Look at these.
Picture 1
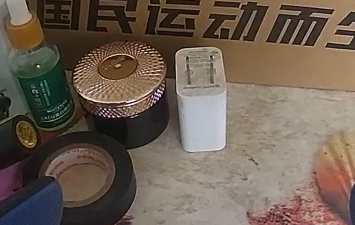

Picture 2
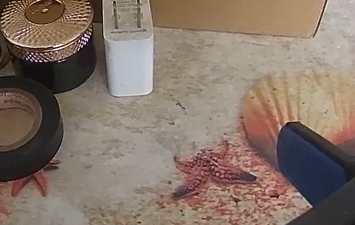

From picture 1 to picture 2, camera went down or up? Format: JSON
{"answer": "down"}
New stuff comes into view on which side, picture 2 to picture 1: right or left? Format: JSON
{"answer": "left"}
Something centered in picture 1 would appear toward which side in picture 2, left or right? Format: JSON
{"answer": "left"}
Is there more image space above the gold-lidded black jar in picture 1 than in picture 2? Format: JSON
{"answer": "yes"}
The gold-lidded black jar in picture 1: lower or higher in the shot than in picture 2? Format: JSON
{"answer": "lower"}
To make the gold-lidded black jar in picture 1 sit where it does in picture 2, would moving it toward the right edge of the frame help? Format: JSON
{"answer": "no"}
